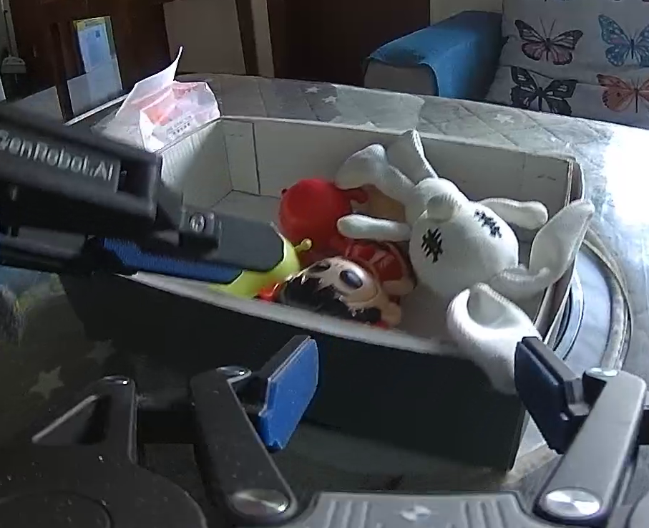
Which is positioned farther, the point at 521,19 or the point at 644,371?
the point at 521,19

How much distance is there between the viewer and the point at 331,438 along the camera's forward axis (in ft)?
0.80

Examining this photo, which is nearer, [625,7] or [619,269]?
[619,269]

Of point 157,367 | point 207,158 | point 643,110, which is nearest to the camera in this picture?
point 157,367

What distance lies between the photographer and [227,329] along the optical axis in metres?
0.23

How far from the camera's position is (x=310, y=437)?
0.24 metres

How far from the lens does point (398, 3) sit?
2115 millimetres

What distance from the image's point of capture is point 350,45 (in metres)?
2.36

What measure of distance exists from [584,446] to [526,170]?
0.28 m

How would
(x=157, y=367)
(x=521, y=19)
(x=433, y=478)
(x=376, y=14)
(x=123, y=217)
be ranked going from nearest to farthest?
1. (x=123, y=217)
2. (x=433, y=478)
3. (x=157, y=367)
4. (x=521, y=19)
5. (x=376, y=14)

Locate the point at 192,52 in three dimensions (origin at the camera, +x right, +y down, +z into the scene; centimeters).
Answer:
(-76.5, -114.0, 270.3)

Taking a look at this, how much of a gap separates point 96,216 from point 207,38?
9.141ft

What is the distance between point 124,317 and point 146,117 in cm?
28.7

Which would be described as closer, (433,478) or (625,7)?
(433,478)

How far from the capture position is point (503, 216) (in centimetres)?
26.2

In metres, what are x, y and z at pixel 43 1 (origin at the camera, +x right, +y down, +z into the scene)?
(-2.427, -2.035, 3.512)

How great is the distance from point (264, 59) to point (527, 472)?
2584mm

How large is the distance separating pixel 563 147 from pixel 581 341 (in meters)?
0.26

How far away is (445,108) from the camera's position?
0.57 m

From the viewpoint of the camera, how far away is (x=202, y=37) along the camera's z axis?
260.4 cm

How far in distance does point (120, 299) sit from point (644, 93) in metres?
1.47

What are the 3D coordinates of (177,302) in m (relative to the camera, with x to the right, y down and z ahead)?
(-0.067, 0.018, 0.234)

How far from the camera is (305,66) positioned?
100.04 inches
